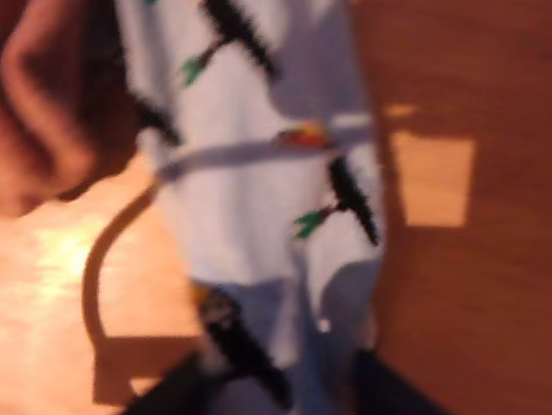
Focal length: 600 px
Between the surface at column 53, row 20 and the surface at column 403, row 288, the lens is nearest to the surface at column 53, row 20.
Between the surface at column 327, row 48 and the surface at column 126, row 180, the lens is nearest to the surface at column 327, row 48.
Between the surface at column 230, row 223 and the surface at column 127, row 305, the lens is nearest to the surface at column 230, row 223.
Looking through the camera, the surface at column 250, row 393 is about 109 millimetres away.
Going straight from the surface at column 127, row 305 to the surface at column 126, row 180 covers 32 millimetres.
